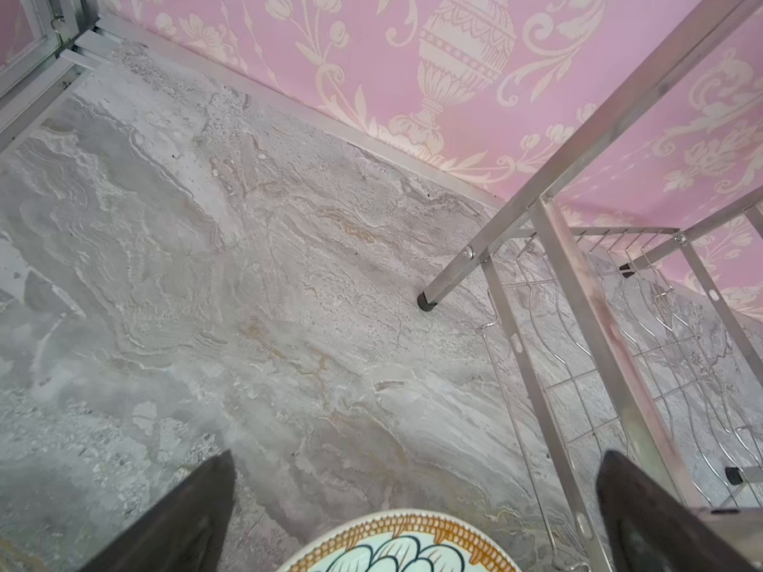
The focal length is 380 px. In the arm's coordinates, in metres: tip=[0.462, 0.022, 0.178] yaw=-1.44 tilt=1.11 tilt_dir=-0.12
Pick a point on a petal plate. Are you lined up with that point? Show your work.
Petal plate: pixel (394, 561)
Spot straight below the gripper: (285, 504)
Offset right in the picture ≈ 0.049 m
Offset up in the picture ≈ -0.025 m
Picture right, in the arm's axes = (cos(yaw), sin(yaw)) = (cos(-1.44), sin(-1.44)) = (0.130, -0.991)
Picture up, in the arm's axes = (-sin(yaw), cos(yaw)) = (0.991, 0.130)
Move = offset right × picture right + offset up × picture up = 0.049 × (0.130, -0.991) + (-0.025) × (0.991, 0.130) = (-0.018, -0.052) m
Goal = tip + move = (0.462, 0.022) + (-0.018, -0.052) = (0.444, -0.030) m
Length of the move = √((-0.018)² + (-0.052)²) = 0.055 m
Lined up (within 0.02 m)? 0.055 ≥ 0.02, so no
